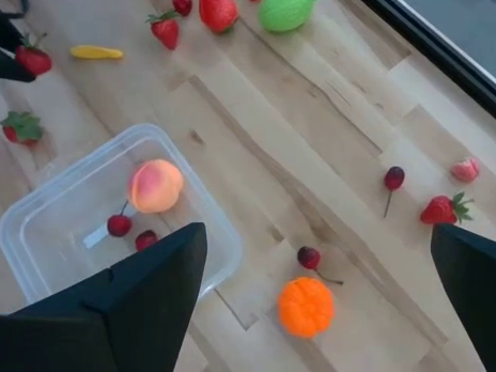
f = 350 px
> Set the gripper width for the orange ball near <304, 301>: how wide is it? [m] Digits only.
0.049
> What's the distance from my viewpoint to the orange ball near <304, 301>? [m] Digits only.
0.310
